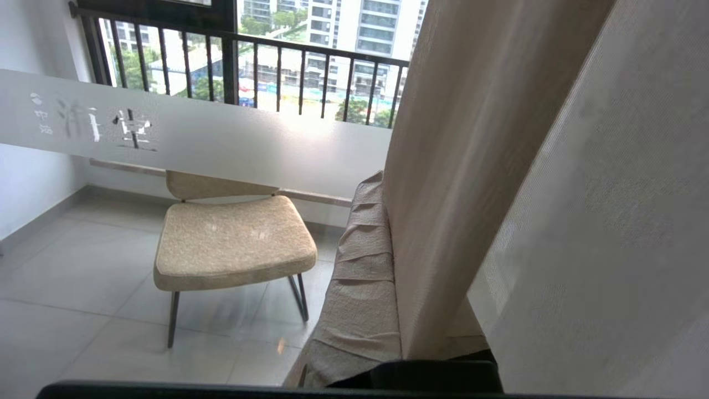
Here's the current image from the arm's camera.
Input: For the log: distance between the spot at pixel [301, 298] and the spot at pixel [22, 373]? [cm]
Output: 105.4 centimeters
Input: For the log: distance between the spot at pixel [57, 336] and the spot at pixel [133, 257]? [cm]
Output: 47.6 centimeters
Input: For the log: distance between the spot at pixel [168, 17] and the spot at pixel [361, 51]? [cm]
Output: 98.5 centimeters
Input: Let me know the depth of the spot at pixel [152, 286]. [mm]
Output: 1692 millimeters
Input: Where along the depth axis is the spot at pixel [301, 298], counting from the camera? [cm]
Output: 173.8 centimeters
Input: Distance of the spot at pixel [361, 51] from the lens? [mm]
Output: 1788 millimeters
